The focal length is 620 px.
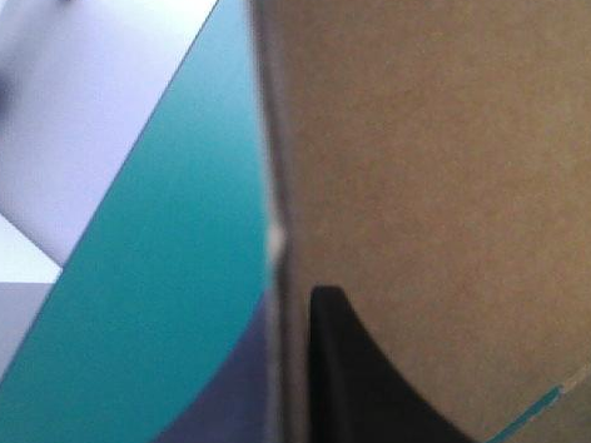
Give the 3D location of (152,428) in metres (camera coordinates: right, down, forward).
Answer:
(-0.105, 0.151, 0.473)

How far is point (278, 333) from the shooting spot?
98 mm

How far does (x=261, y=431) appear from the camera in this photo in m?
0.073

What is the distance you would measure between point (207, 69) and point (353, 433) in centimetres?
45.2

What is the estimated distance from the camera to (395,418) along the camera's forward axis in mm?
76

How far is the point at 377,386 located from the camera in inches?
3.30

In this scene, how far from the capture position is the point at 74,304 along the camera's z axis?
1.727ft

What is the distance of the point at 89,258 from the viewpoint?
525 mm

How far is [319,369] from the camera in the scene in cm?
9.7

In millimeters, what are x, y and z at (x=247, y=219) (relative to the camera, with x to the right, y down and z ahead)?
(-35, -2, 455)

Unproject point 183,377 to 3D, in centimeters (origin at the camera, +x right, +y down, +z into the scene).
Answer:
(-8.2, 11.3, 46.5)

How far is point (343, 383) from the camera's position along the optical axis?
0.278 ft

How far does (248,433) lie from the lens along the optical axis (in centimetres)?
7.3
